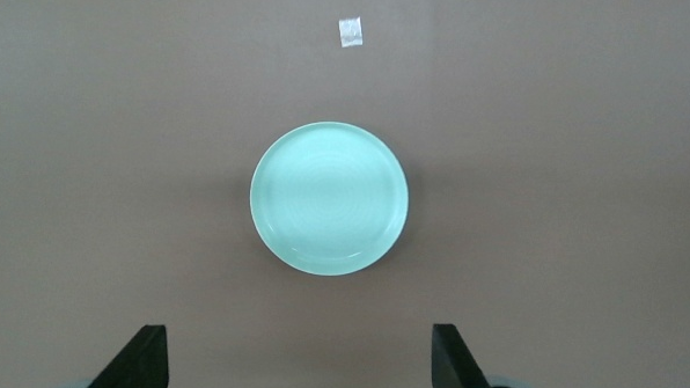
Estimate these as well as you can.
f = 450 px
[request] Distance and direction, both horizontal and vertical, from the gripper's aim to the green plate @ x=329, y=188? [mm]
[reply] 10 mm to the right, 2 mm up.
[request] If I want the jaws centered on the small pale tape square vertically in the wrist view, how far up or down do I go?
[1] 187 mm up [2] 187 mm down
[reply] 1
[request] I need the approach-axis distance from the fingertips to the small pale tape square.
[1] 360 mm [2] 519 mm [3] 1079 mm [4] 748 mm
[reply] 1
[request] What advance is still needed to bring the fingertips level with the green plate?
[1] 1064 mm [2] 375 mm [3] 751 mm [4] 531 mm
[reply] 2
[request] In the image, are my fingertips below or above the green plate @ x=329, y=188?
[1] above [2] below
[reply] 2
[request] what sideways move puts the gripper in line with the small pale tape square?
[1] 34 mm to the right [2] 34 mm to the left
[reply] 1
